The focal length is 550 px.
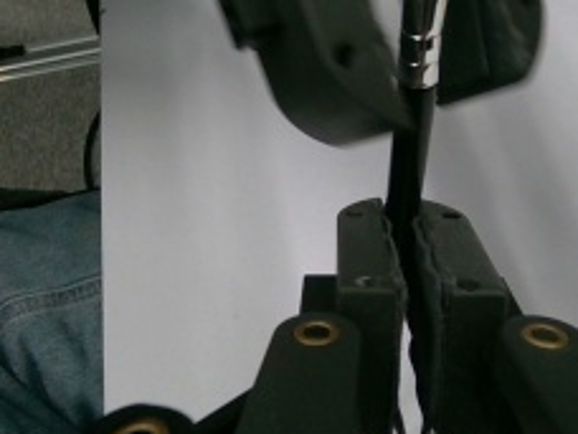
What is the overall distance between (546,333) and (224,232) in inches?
5.60

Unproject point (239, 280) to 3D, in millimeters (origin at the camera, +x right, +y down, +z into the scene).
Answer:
(-16, 22, 191)

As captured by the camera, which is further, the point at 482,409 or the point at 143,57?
the point at 143,57

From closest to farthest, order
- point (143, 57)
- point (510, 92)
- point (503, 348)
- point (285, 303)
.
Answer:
point (503, 348) < point (285, 303) < point (510, 92) < point (143, 57)

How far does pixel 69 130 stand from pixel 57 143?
0.03 m

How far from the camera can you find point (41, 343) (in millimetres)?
299

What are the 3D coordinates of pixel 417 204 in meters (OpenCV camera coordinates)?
(0.025, -0.002, 0.106)

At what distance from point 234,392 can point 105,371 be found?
0.144ft

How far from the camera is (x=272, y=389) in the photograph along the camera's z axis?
63 millimetres

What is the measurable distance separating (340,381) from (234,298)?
5.02 inches

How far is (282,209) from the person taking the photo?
0.659 ft

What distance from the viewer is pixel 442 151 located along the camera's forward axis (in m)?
0.20

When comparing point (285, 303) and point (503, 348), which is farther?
point (285, 303)

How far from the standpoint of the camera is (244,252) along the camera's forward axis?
0.20 meters

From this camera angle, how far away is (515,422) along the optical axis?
6.5 centimetres

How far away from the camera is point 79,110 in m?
1.08

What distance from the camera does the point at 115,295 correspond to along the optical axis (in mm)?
197

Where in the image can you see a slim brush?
(422, 24)
